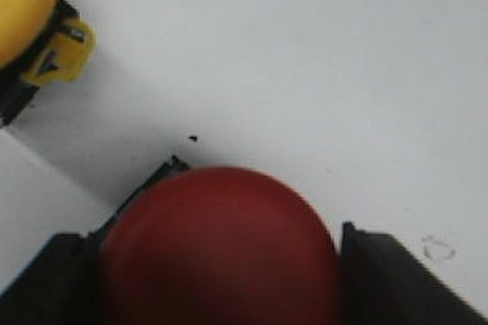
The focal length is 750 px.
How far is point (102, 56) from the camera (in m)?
0.191
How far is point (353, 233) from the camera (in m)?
0.120
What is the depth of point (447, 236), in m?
0.202
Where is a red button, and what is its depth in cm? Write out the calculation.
Pixel: (222, 271)
Endpoints: (100, 297), (340, 297)
Size in pixels = 340 - 100 = 240 px
Physical size ≈ 3.6 cm
Depth = focal length * physical size / size in pixels = 750 * 3.6 / 240 = 11.2 cm
